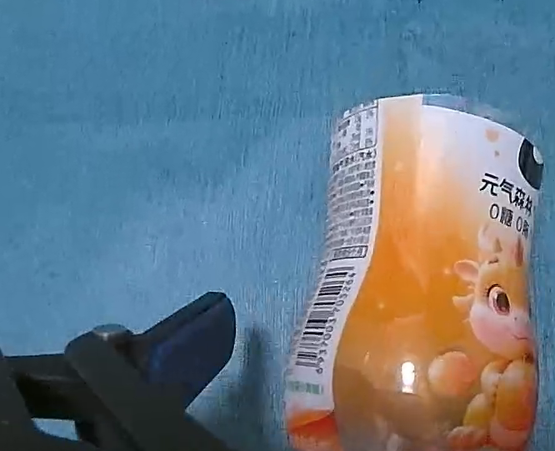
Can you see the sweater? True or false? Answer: false
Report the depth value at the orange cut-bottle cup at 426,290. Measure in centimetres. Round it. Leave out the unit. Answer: 12
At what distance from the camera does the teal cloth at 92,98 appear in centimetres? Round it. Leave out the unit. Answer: 24
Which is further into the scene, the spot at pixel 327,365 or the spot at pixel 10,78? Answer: spot at pixel 10,78
